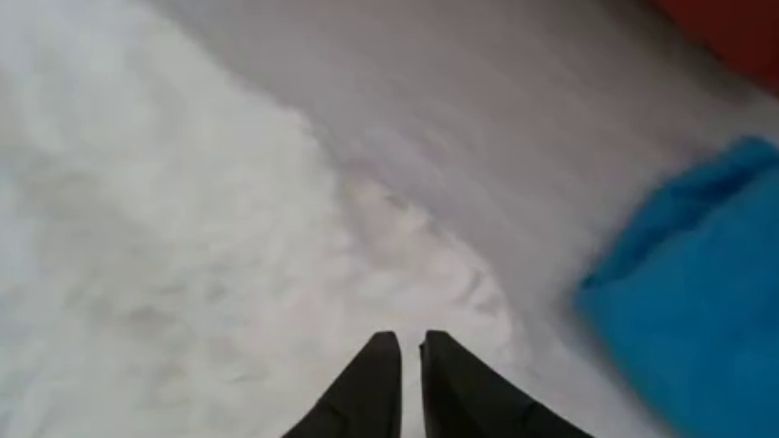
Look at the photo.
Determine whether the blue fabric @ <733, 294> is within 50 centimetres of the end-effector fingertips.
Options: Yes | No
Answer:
Yes
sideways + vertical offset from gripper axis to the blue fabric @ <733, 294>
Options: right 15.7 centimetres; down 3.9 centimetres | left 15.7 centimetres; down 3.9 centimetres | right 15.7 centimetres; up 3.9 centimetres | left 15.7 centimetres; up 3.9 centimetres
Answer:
right 15.7 centimetres; down 3.9 centimetres
